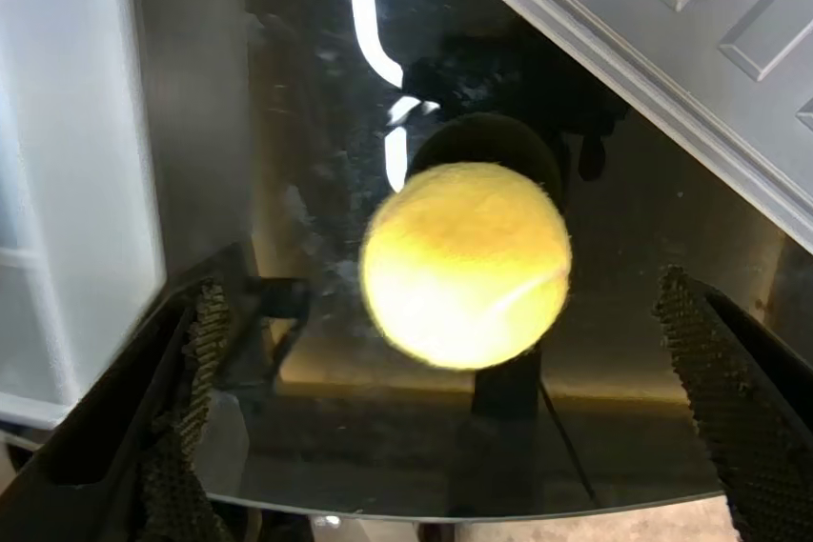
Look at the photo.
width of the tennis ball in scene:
6.2 cm
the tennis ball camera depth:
17.0 cm
